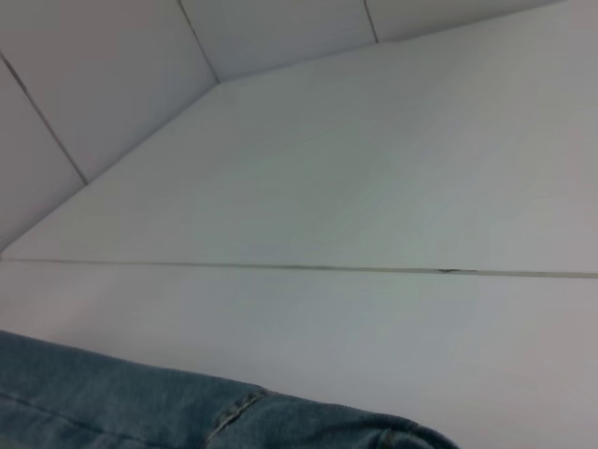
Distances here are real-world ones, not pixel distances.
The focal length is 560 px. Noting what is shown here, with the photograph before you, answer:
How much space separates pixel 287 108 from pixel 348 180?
329mm

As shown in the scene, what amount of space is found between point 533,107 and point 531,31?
0.23 metres

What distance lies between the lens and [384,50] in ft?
3.03

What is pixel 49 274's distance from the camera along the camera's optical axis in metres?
0.68

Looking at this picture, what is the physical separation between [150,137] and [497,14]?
622mm

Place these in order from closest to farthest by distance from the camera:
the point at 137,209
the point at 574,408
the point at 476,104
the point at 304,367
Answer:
the point at 574,408, the point at 304,367, the point at 476,104, the point at 137,209

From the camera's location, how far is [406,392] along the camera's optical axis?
0.32 meters

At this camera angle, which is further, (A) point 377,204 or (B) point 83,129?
(B) point 83,129

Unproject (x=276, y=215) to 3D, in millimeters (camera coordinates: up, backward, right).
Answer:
(11, -573, -29)

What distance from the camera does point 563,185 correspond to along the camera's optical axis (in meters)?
0.42

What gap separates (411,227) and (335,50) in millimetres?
634

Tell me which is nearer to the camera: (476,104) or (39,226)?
(476,104)

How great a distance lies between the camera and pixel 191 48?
1.11 m

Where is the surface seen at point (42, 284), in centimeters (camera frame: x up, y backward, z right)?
(-6.9, -66.9, -30.7)

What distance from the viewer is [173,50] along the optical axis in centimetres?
107.4

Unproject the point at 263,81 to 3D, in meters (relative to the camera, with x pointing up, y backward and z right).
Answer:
(0.272, -1.070, -0.077)

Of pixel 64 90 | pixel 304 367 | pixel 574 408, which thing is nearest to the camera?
pixel 574 408

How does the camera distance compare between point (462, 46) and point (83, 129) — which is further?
point (83, 129)

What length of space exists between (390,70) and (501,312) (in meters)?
0.56

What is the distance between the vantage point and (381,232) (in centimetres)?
47.0

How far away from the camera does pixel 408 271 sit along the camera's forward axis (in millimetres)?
411

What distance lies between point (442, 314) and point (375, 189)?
20.1 cm

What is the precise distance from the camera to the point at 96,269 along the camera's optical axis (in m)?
0.64
